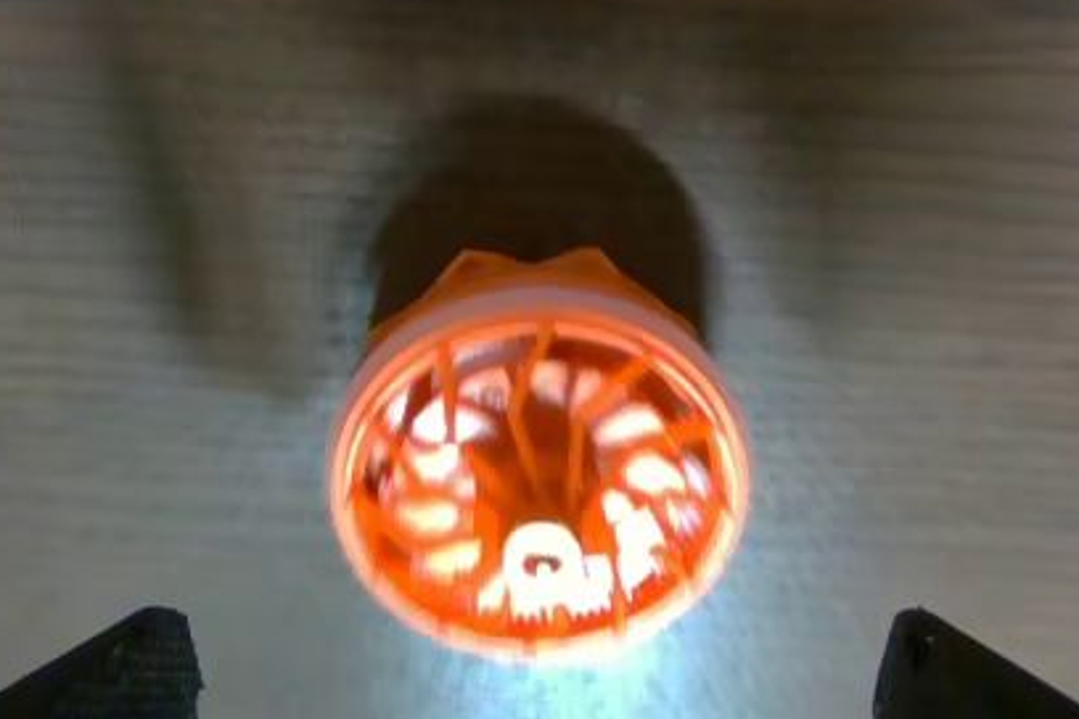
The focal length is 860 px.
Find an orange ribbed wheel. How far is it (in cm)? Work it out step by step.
Pixel: (543, 461)
Opposite edges: (379, 599), (691, 334)
Size in the image = sqrt((691 - 379)^2 + (599 - 334)^2) = 409 px
True size ≈ 5.1 cm
Distance = focal length * true size / size in the image = 860 * 5.1 / 409 = 10.7 cm
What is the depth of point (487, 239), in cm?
11.4
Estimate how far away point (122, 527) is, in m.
0.133
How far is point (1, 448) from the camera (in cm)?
12.6
